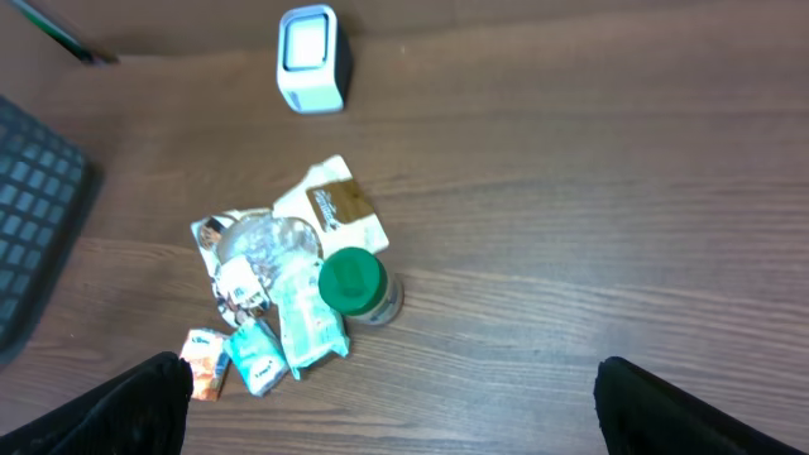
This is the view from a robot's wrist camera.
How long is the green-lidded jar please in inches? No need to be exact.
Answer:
~4 inches.
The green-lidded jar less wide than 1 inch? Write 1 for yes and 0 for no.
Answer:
0
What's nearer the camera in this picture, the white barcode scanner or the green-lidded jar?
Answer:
The green-lidded jar.
